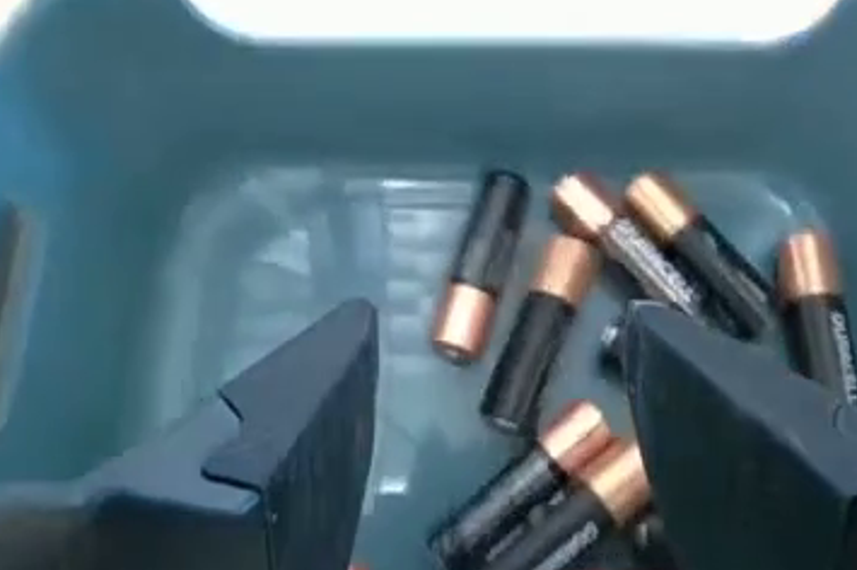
Q1. Is 1 inch more than the distance from the fingertips to the black-and-copper battery at pixel 471,534? Return a boolean.
A1. False

